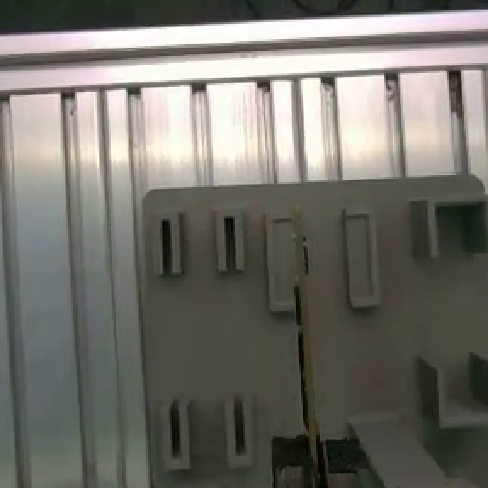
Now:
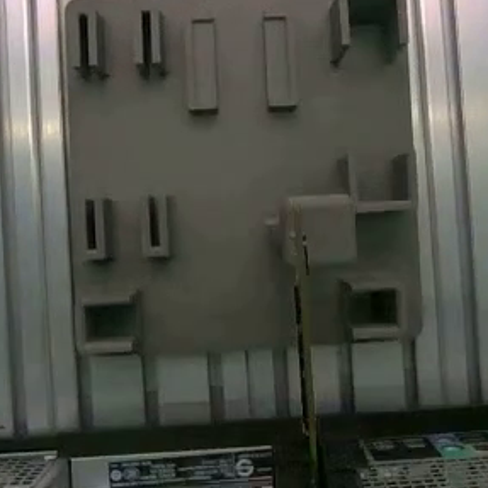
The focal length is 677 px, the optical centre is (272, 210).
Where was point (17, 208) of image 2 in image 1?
[96, 402]
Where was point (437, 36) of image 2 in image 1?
out of view
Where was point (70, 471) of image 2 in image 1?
out of view
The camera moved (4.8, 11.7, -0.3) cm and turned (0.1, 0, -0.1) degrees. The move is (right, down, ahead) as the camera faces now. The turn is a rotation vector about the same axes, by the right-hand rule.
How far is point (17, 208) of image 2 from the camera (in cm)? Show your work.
Match in image 1: (96, 402)
Lens distortion: small
With the camera's turn undone = (96, 402) rotated by (-0.1, 0, 0.1) degrees = (96, 403)
Parallax in y = 403 - 208 = 195 px
Pixels from centre = 403 - 210 = 193 px
Depth = (focal length · move down - pixels from centre · move ahead) / parallax = (677 · 11.7 - 193 · (-0.3)) / 195 = (7920.9 - (-57.9)) / 195 = 7978.8 / 195 = 40.9 cm
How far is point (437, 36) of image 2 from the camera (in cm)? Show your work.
Match in image 1: out of view, so can't triangulate
Estimated depth ≈ 42.1 cm
